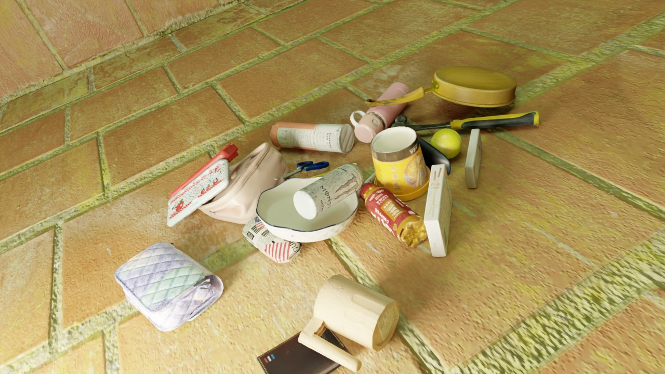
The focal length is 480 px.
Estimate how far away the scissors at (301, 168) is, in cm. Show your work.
Opposite edges: (274, 178), (329, 163)
Real span across the line of sight ≈ 12.7 cm
Span in the image = √((329 − 274)² + (178 − 163)²) = 57 px
Depth = focal length × real span / span in the image = 480 × 12.7 / 57 = 106.9 cm
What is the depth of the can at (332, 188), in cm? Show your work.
Opposite edges: (296, 210), (361, 171)
Real span across the line of sight ≈ 14.5 cm
Span in the image = √((361 − 296)² + (210 − 171)²) = 76 px
Depth = focal length × real span / span in the image = 480 × 14.5 / 76 = 91.6 cm
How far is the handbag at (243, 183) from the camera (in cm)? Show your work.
Opposite edges: (275, 148), (220, 220)
Real span across the line of sight ≈ 21.2 cm
Span in the image = √((275 − 220)² + (220 − 148)²) = 91 px
Depth = focal length × real span / span in the image = 480 × 21.2 / 91 = 111.8 cm
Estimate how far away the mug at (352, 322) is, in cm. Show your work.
Opposite edges: (314, 303), (391, 338)
Real span across the line of sight ≈ 12.6 cm
Span in the image = √((391 − 314)² + (338 − 303)²) = 85 px
Depth = focal length × real span / span in the image = 480 × 12.6 / 85 = 71.2 cm
